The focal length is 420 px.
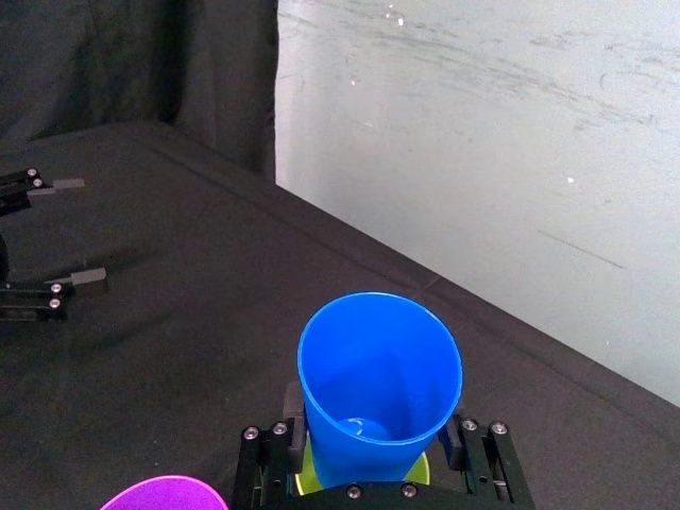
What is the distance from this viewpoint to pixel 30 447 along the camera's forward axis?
270 mm

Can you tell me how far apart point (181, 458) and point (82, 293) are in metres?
0.12

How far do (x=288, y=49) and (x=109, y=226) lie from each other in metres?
0.54

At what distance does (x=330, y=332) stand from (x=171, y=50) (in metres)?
0.71

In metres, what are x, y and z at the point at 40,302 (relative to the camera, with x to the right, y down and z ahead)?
(-0.173, 0.023, 0.236)

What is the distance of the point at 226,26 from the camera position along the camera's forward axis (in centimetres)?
70.4

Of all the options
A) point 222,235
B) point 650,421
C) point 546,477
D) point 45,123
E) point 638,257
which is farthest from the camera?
point 45,123

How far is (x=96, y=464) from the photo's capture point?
0.872 feet

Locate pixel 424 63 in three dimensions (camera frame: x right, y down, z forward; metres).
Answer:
(0.123, -0.305, 0.640)

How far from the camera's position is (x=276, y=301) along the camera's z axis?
0.40 metres

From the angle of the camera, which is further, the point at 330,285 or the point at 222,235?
the point at 222,235

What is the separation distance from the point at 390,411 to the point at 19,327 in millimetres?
330

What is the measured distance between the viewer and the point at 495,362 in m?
0.36

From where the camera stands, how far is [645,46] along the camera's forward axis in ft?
1.49

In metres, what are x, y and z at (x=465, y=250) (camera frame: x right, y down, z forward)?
(0.213, -0.020, 0.731)

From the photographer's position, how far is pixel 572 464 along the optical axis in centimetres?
29.3

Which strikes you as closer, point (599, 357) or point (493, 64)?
point (493, 64)

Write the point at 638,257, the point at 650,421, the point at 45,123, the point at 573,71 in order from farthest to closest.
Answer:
the point at 45,123 > the point at 638,257 > the point at 573,71 > the point at 650,421

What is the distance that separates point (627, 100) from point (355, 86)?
42.7 centimetres

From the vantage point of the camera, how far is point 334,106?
31.64 inches

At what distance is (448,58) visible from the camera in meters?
0.61

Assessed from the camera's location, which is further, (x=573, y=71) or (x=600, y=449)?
(x=573, y=71)

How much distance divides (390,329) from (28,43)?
26.59 inches
